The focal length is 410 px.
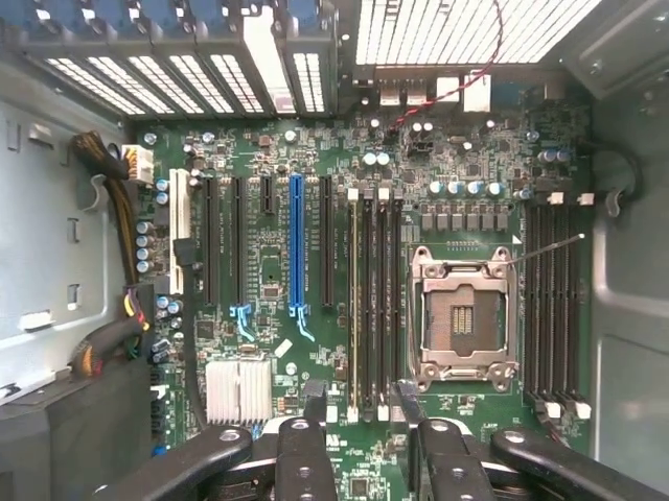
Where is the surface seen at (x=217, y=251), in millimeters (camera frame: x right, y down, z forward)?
(-81, -3, 291)

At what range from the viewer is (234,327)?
294 millimetres

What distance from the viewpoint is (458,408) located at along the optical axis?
11.48 inches

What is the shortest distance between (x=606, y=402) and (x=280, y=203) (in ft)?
0.859

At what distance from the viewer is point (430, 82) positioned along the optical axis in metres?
0.271

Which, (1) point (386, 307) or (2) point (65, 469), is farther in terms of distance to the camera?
(1) point (386, 307)

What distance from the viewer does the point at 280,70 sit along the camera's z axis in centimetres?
21.5

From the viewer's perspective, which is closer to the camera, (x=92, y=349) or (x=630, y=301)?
(x=92, y=349)

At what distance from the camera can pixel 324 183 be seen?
0.283 metres

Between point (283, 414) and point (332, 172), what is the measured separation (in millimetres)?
176

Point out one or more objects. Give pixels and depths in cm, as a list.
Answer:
- motherboard (280,273): 29.3 cm

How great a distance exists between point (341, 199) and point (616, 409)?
0.229 metres

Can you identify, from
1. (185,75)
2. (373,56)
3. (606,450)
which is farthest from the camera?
(606,450)

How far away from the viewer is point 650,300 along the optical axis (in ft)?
0.786

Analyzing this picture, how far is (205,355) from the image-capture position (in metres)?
0.294

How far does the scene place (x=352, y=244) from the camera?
28.9cm

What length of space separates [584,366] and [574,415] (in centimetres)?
3.6

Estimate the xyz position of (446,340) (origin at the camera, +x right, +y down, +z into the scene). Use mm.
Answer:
(80, 60, 288)
